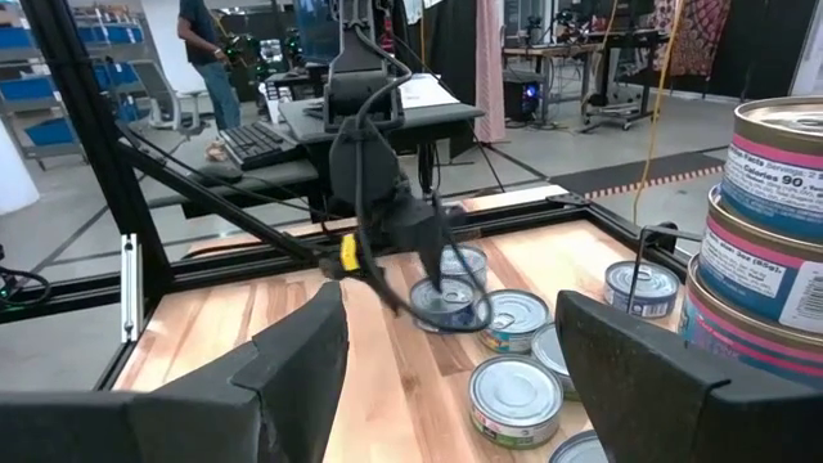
(1) From the wrist camera, does the gold-lidded tin @ x=773, y=172 show up left or right of the gripper? Format: JSON
Solution: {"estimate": "right"}
(2) how about the gold-lidded tin @ x=773, y=172, up or down from the gripper axis in the gripper cam? Format: JSON
Solution: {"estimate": "up"}
(3) Forward gap along the gripper's axis between gripper tips and the gold-lidded tin @ x=773, y=172 (millimeters)? Format: JSON
Solution: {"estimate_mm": 70}
